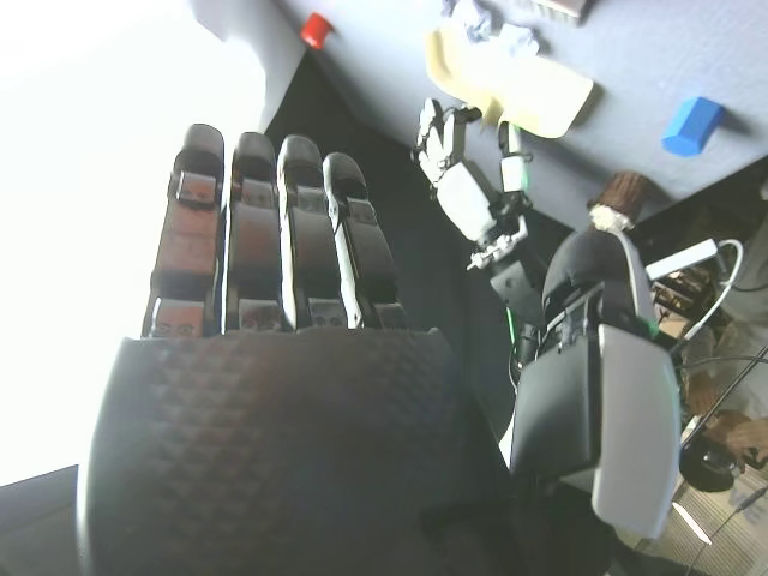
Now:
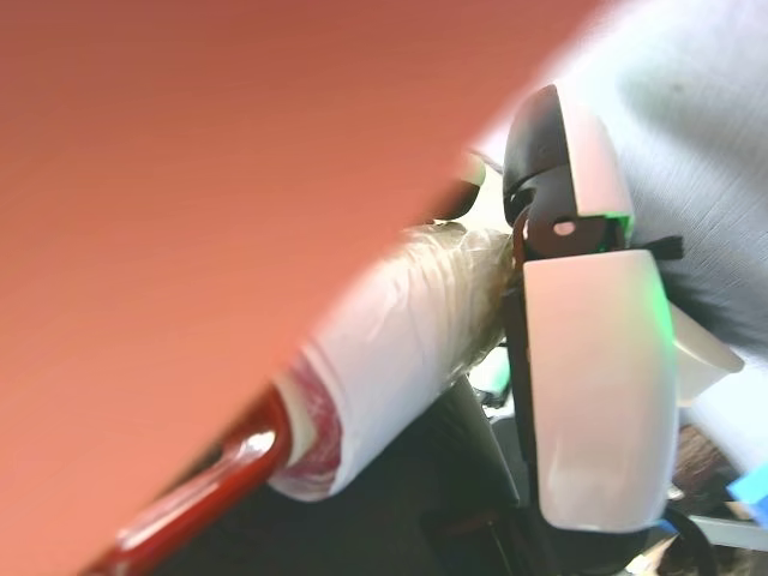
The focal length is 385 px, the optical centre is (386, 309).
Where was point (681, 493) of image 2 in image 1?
[627, 220]
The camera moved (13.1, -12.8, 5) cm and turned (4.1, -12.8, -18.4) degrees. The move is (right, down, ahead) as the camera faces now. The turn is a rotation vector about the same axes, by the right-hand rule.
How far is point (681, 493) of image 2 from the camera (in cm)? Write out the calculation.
Match in image 1: (627, 220)
Lens distortion: too large to triangulate
Depth ≈ 31.9 cm
